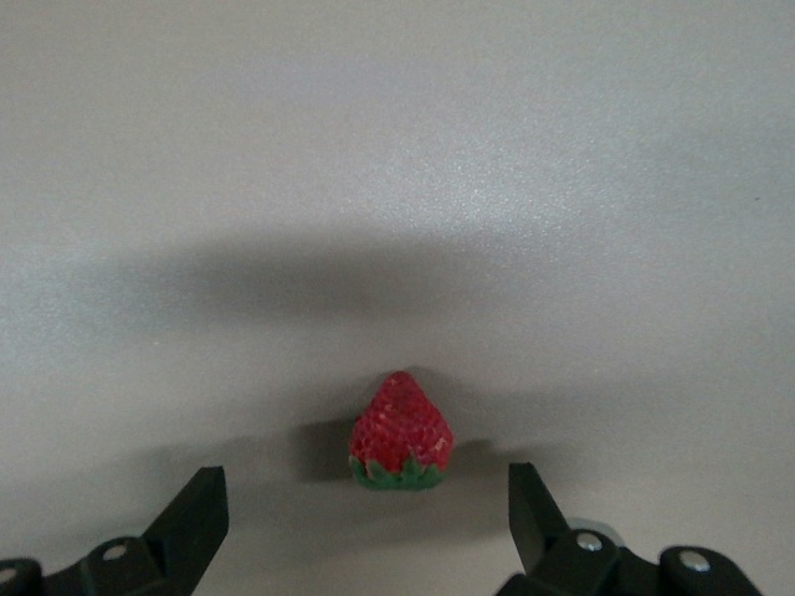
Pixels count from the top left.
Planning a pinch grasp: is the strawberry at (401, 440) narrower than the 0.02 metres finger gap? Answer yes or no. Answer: No.
